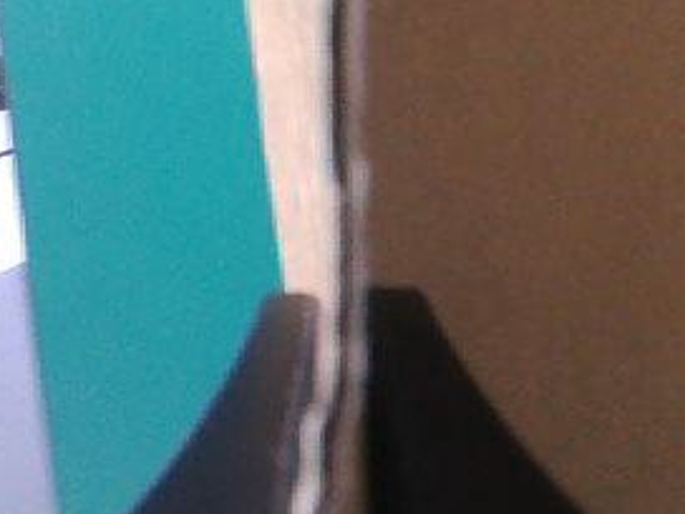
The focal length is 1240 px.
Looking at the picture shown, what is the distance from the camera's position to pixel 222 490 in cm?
8.5

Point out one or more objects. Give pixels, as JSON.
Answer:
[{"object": "box", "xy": [676, 18]}]

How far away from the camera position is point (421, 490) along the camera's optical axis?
0.280 ft

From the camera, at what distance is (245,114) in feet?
1.477

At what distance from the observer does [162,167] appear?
499mm

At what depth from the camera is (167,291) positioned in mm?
526

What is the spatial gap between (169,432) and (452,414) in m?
0.479

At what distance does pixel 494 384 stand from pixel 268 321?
52 millimetres

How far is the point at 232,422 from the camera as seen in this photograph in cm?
9.4

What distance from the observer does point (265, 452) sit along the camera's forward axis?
0.089 m

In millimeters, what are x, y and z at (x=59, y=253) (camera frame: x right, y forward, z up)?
(-130, 580, 2)

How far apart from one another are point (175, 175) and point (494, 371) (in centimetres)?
35.4

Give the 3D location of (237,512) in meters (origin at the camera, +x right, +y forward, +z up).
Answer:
(-0.007, 0.082, -0.016)

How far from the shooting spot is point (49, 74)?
53.9 centimetres
